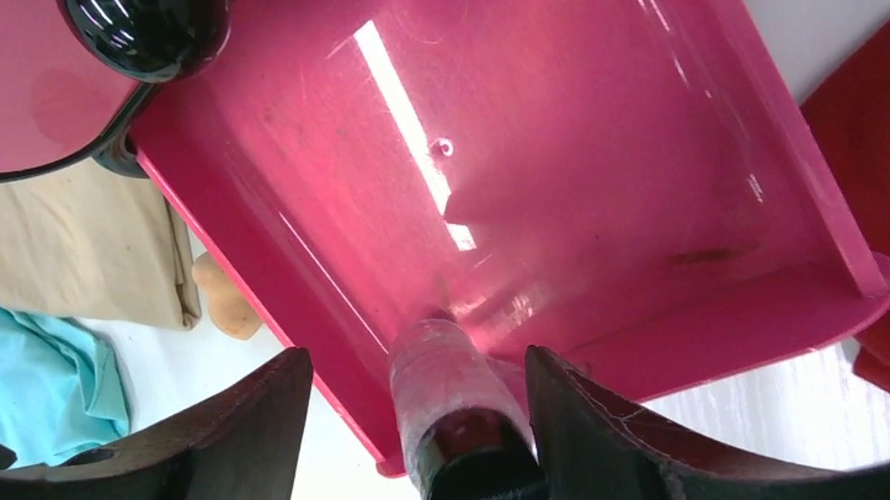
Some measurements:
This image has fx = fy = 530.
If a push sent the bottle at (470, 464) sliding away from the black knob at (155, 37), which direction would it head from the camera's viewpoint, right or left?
Right.
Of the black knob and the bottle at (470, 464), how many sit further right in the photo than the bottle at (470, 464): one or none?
None.
